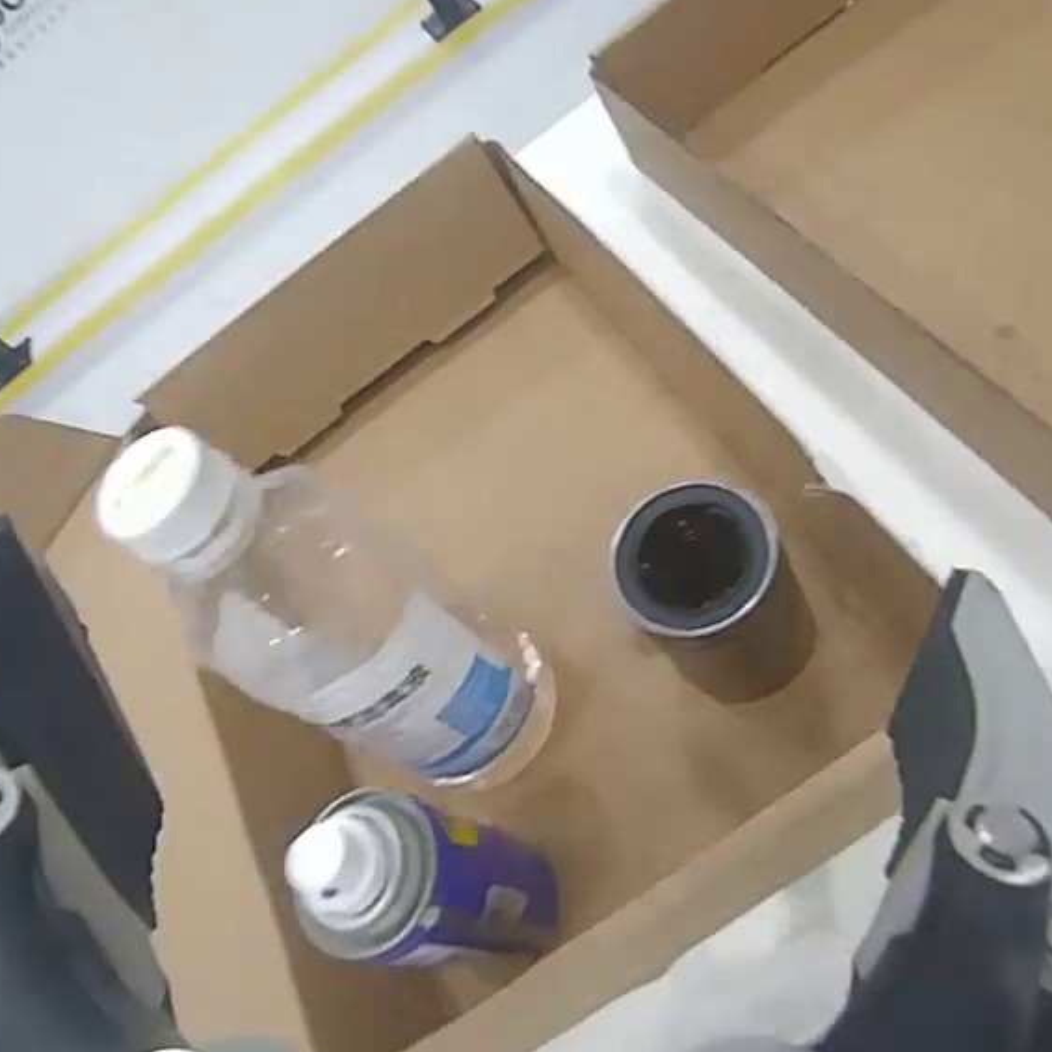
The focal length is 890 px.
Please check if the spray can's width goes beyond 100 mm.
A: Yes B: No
B
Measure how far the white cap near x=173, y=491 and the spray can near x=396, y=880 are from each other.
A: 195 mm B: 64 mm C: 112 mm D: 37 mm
C
